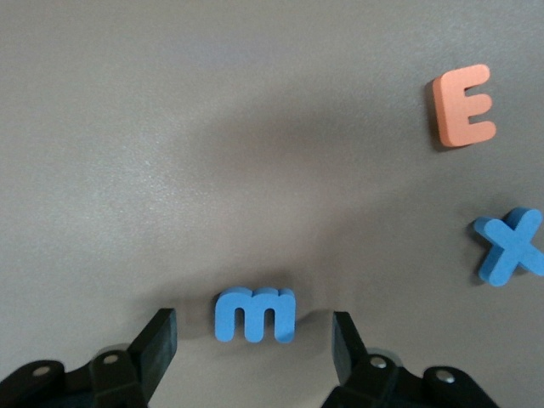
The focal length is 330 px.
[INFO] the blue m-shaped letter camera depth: 6 inches
